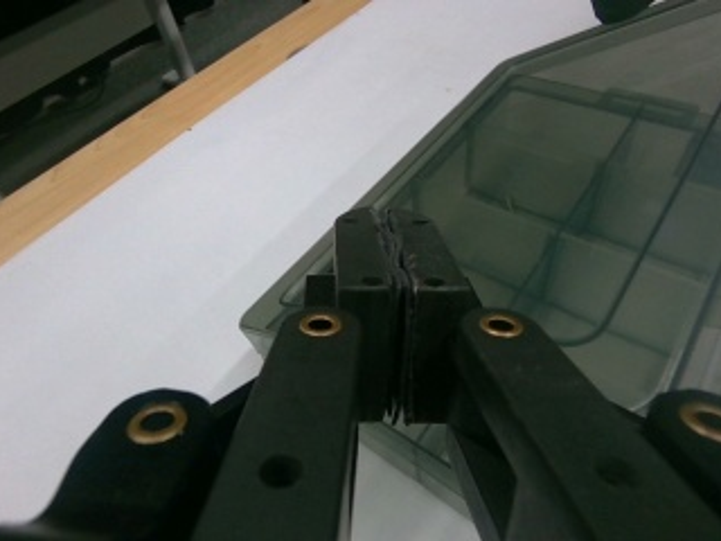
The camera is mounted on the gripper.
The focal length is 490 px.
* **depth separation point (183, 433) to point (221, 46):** 190 centimeters
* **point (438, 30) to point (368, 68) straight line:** 7 centimeters
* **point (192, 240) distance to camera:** 27 centimeters
